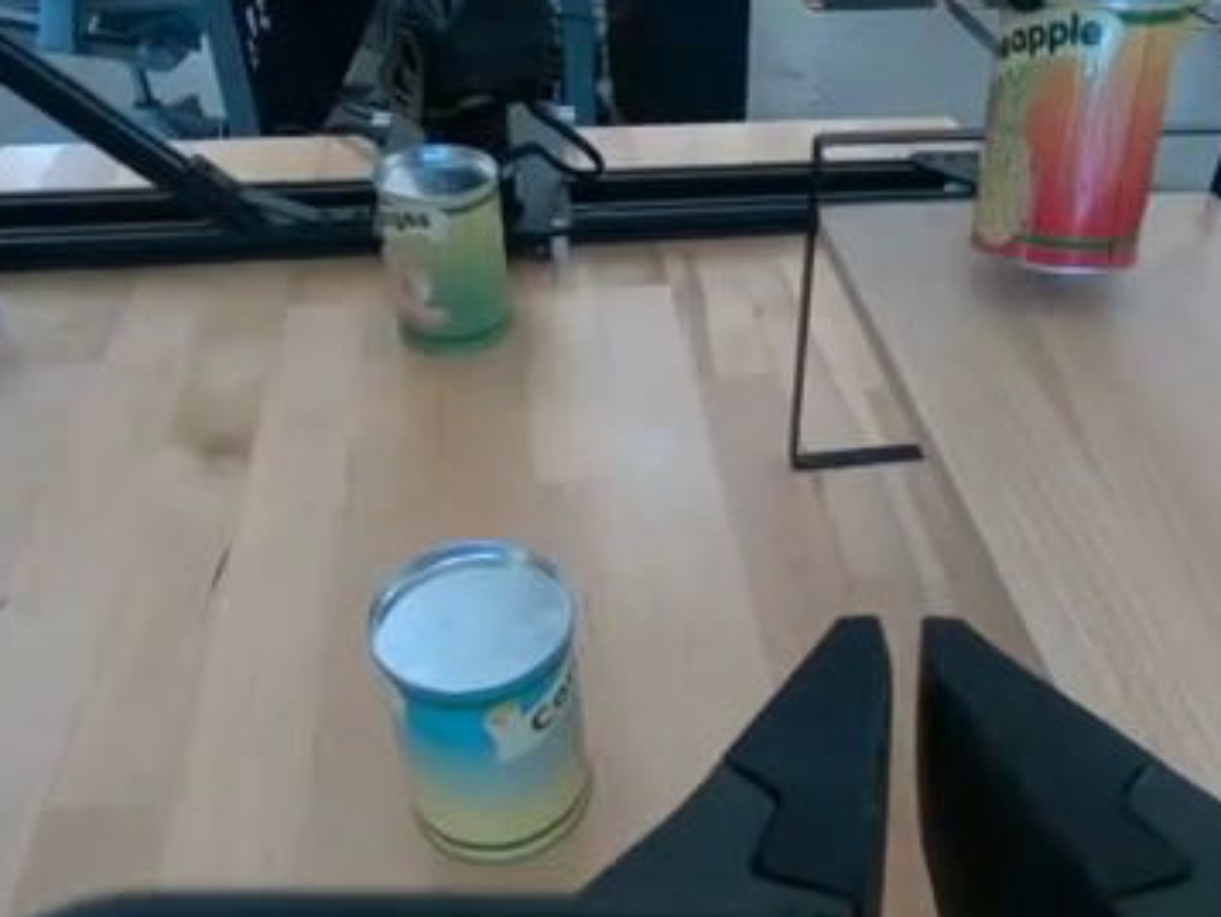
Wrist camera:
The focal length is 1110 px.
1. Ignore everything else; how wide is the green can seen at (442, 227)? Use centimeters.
6.4 centimeters.
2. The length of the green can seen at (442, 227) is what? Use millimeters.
116 millimeters.
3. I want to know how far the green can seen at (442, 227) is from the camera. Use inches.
23.6 inches.
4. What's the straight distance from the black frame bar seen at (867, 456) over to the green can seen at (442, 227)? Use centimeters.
26.2 centimeters.
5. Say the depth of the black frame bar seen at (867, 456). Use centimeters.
59.8 centimeters.
